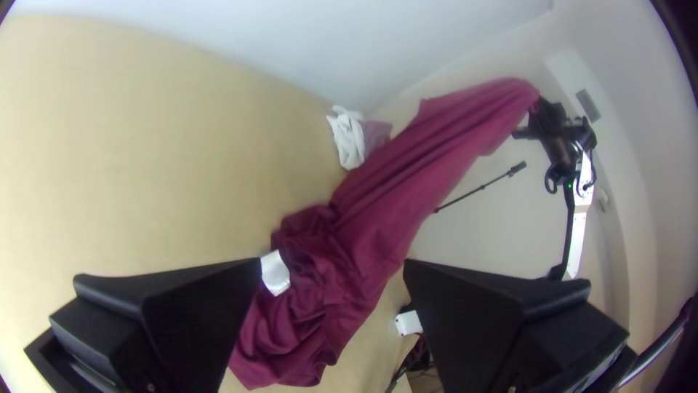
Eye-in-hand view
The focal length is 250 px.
depth to the spot at pixel (523, 257) (centimeters) ... 113.2
point-to-point distance the spot at pixel (528, 220)–the spot at pixel (434, 338) (centimeters) ... 148.8
camera range to the spot at pixel (434, 338) (centimeters) ... 7.9
